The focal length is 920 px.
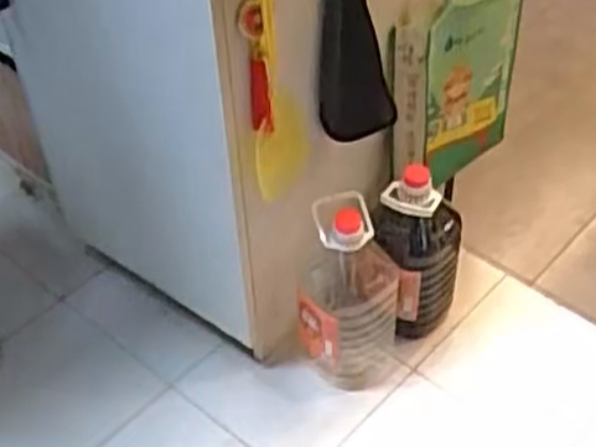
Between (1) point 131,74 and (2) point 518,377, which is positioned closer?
(1) point 131,74

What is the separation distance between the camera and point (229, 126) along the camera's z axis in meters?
1.316

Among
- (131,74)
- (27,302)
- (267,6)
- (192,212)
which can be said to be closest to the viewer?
(267,6)

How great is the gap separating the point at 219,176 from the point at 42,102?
346mm

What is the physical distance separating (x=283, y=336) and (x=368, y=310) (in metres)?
0.149

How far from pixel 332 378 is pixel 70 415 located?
1.501 ft

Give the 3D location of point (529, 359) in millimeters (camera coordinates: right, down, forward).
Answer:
(411, 242, 1594)

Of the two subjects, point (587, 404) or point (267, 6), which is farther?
point (587, 404)

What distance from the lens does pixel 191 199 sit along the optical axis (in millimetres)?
1481

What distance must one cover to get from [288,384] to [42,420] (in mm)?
427

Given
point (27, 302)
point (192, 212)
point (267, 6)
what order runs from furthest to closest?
point (27, 302) → point (192, 212) → point (267, 6)

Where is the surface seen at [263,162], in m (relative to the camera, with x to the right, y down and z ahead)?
(-0.049, -0.087, 1.329)

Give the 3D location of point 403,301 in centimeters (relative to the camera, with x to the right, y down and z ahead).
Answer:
(17.7, 13.2, 153.6)

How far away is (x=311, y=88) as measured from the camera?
4.278 ft

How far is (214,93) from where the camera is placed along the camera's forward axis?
4.190ft

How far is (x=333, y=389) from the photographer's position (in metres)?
1.549

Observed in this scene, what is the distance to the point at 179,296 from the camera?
161.0cm

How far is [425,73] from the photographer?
4.789ft

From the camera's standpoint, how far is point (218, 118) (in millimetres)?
1313

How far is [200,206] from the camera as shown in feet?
4.842

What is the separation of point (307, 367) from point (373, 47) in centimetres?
56.0

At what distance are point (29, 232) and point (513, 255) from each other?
37.79 inches

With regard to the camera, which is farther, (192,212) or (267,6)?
(192,212)
